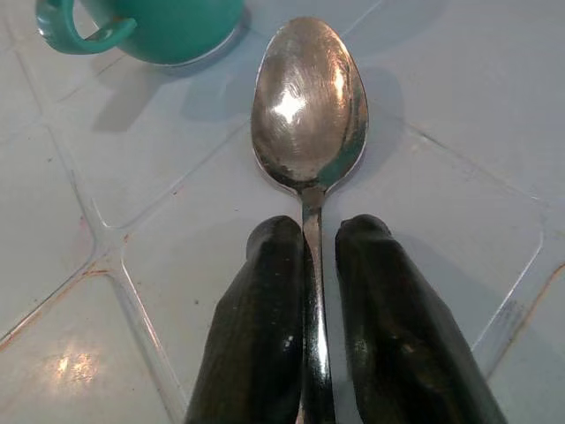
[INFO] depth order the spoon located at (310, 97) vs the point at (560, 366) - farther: the spoon located at (310, 97)
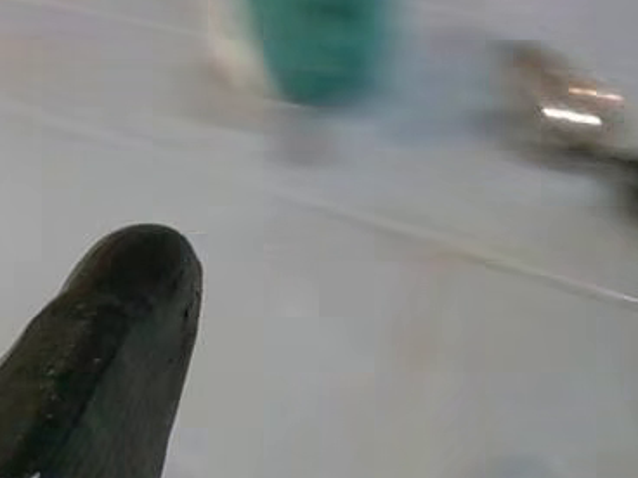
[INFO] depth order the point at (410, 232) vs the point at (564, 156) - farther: the point at (564, 156)
